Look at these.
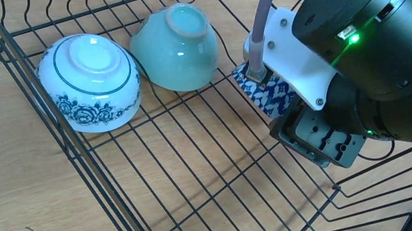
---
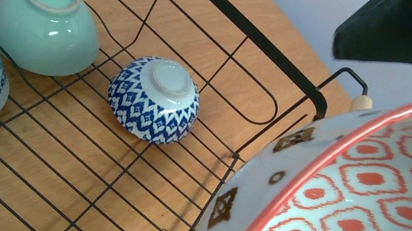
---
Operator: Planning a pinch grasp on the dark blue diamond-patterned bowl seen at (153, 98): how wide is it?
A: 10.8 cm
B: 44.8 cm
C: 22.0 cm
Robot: A: 10.8 cm
